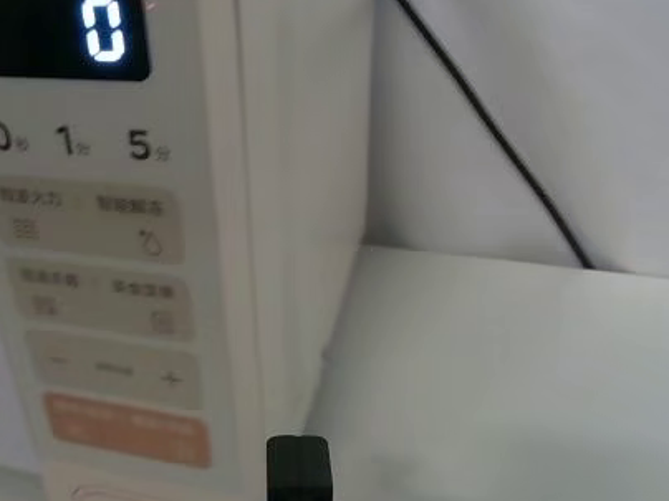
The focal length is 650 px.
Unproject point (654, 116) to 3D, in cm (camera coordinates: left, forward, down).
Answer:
(-18.8, 40.2, -8.0)

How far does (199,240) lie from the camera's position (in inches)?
6.67

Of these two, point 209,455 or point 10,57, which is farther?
point 209,455

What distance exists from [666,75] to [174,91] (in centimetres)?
33.5

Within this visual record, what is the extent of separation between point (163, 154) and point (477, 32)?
0.967ft

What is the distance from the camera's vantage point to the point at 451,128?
439 mm

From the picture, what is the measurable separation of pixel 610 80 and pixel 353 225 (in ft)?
0.571

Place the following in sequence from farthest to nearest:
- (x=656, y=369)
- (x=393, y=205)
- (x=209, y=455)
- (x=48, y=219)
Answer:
1. (x=393, y=205)
2. (x=656, y=369)
3. (x=209, y=455)
4. (x=48, y=219)

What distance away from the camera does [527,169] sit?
0.442 metres

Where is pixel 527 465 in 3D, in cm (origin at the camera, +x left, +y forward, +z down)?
(-9.0, 31.8, 10.1)

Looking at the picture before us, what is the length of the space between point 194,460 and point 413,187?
0.977ft

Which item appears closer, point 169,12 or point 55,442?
point 169,12

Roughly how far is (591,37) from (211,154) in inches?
12.08

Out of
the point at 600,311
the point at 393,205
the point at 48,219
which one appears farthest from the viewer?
the point at 393,205

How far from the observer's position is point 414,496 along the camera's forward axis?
0.301 metres

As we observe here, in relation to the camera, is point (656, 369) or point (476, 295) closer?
point (656, 369)

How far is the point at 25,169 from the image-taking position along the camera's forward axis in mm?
168

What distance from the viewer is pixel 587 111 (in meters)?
0.411

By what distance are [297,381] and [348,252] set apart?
0.493 feet

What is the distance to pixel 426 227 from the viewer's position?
484mm

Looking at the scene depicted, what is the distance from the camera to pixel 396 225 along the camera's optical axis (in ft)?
1.607

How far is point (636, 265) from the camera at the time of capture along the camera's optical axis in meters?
0.459

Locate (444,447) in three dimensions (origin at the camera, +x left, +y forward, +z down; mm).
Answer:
(-53, 327, 96)
